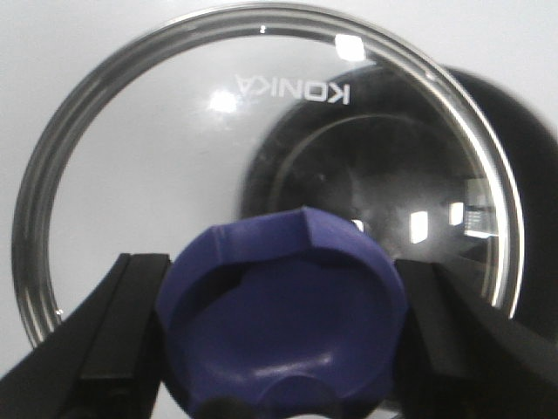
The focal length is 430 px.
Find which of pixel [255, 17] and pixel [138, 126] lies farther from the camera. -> pixel [138, 126]
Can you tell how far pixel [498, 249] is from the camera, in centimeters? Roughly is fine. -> 20 centimetres
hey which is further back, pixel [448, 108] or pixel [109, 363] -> pixel [448, 108]
